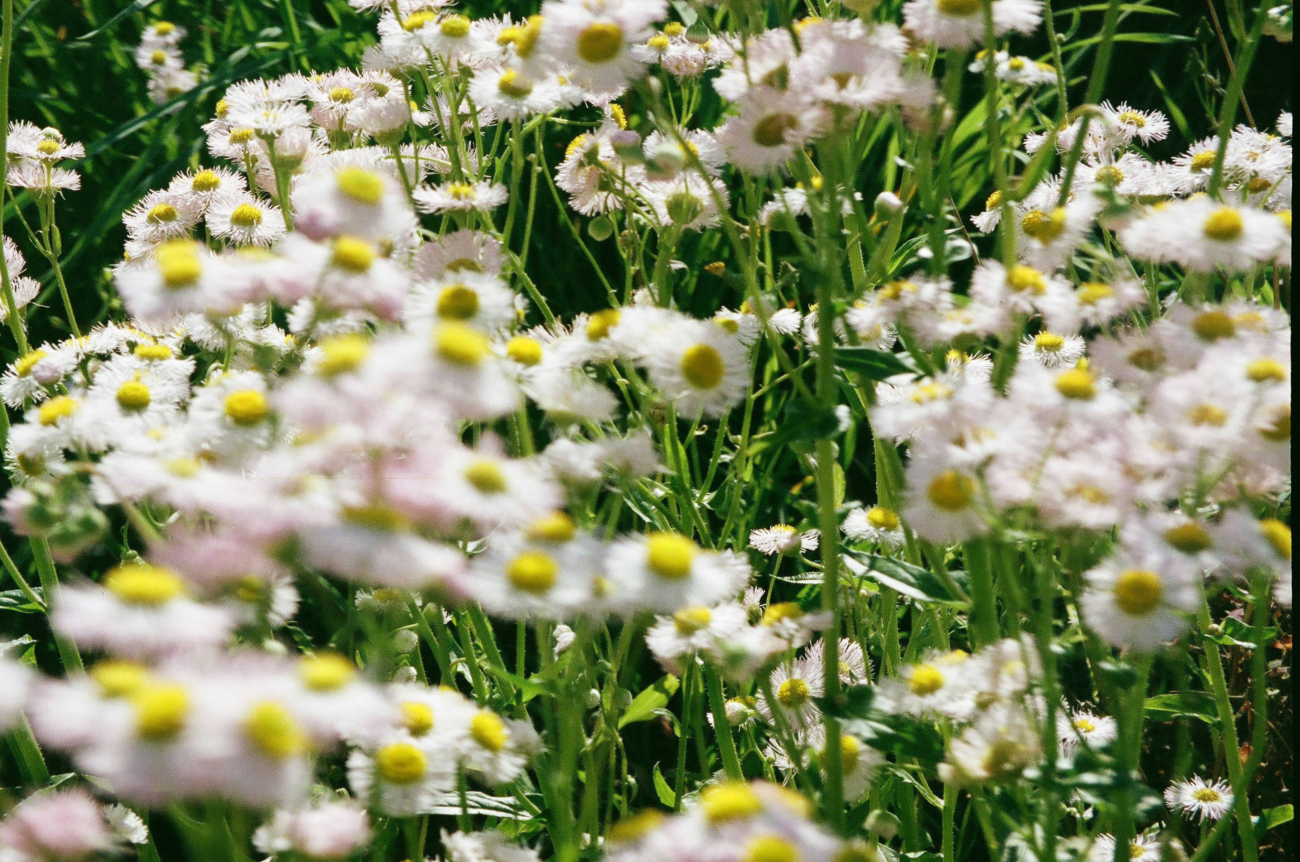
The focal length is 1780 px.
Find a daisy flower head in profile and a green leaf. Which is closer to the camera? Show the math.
Daisy flower head in profile: at (1140, 597), depth: about 22.8 cm
Green leaf: at (905, 577), depth: about 27.3 cm
Compare the depths: 22.8 < 27.3
Answer: daisy flower head in profile
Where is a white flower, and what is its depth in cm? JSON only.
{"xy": [1204, 235], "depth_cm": 25.2}
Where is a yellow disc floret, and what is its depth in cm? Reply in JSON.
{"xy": [143, 584], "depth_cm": 20.8}
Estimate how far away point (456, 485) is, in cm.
22.0
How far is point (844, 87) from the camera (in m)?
0.253
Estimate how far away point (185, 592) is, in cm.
21.2
